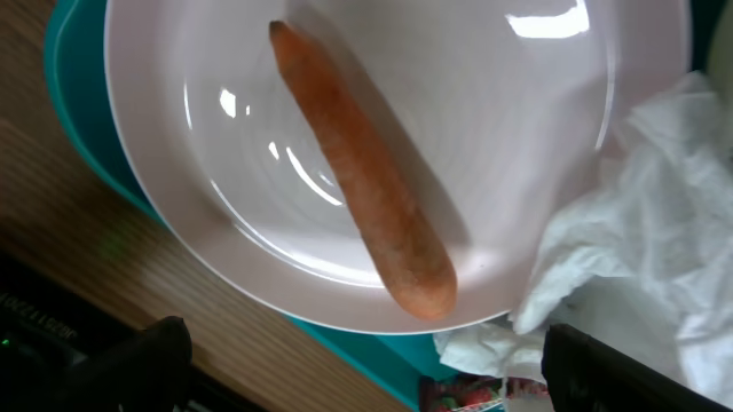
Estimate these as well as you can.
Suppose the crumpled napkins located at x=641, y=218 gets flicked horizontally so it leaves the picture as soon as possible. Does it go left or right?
right

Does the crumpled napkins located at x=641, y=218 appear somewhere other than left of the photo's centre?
yes

